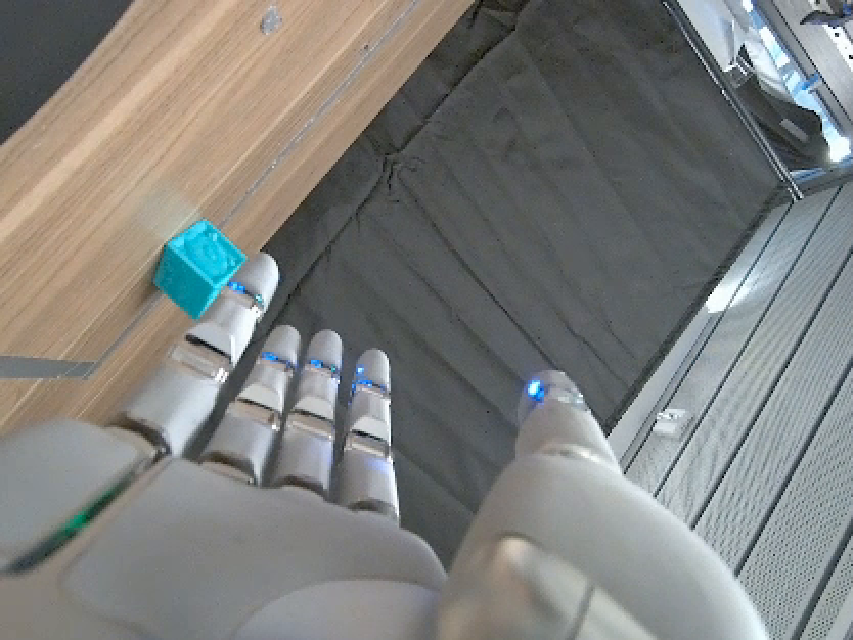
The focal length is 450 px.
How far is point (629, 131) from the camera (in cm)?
105.9
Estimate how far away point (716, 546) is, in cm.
149.6
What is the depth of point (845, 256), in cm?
183.4
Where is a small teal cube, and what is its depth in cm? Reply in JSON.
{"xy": [203, 258], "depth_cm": 40.4}
